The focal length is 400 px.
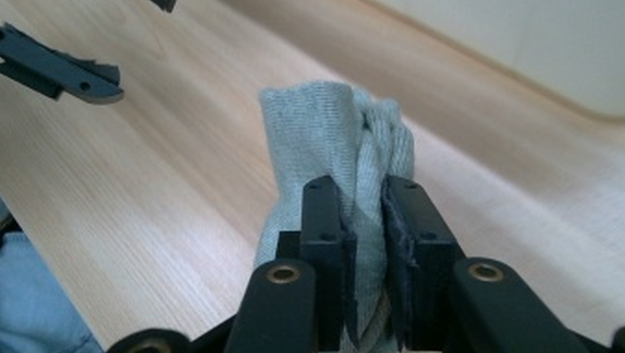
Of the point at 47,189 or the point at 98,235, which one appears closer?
the point at 98,235

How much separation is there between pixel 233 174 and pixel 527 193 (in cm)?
13.5

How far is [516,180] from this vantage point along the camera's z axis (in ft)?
0.542

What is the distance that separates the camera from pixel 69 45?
10.72 inches

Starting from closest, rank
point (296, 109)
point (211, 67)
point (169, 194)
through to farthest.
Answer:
point (296, 109)
point (169, 194)
point (211, 67)

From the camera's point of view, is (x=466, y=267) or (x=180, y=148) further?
(x=180, y=148)

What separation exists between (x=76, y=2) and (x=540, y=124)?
0.995 ft

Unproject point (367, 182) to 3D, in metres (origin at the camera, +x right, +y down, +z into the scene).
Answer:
(0.013, 0.001, 0.097)

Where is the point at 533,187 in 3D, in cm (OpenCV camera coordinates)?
(9.1, 0.5, 16.2)

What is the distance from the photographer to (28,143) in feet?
0.827

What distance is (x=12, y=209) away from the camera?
0.782 feet

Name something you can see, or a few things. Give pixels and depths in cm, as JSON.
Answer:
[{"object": "small grey-green knitted cloth", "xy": [341, 133], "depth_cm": 9.9}]

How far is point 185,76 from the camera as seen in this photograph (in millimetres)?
235

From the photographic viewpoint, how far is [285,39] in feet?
0.733

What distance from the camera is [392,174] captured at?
102 millimetres

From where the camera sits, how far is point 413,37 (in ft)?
0.660

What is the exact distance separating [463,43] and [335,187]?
0.128 m

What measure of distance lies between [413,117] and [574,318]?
104mm
